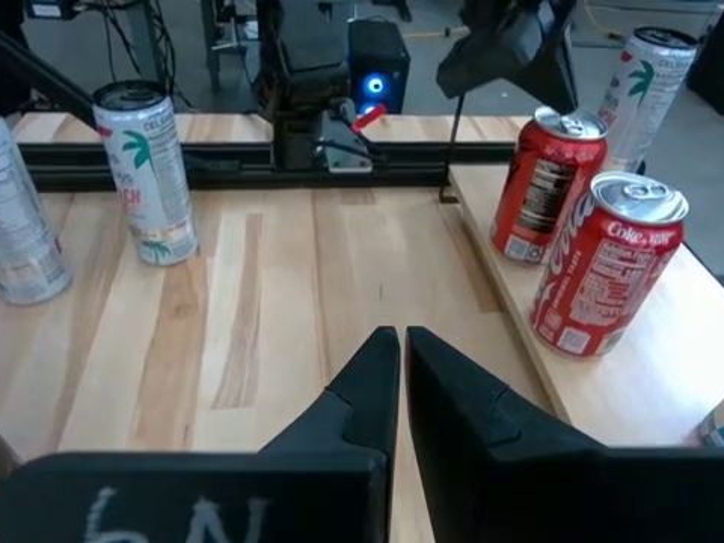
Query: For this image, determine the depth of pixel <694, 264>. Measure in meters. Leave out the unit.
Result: 0.446
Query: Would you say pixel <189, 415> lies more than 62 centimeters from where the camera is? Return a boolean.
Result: false
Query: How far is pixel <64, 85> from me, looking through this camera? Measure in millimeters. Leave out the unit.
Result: 474
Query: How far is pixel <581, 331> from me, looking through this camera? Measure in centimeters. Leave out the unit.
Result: 33.1
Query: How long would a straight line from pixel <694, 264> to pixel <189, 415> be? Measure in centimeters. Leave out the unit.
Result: 45.3
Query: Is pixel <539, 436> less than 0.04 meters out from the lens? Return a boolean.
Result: false
